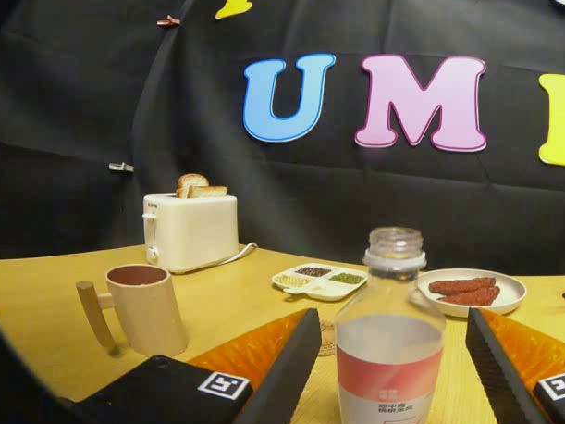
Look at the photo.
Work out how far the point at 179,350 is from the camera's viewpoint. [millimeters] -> approx. 291 mm
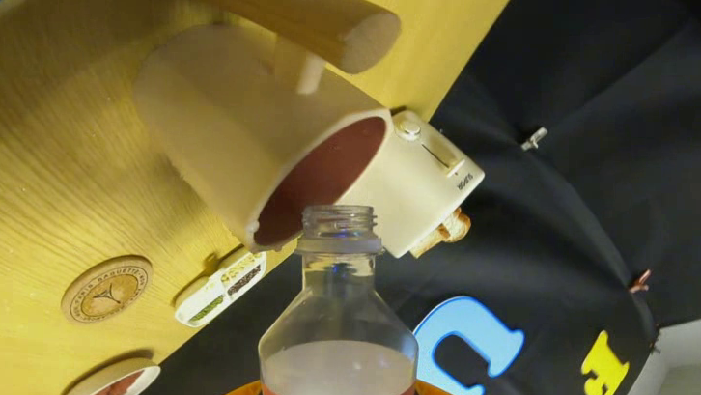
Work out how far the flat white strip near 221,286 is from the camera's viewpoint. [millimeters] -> approx. 351 mm
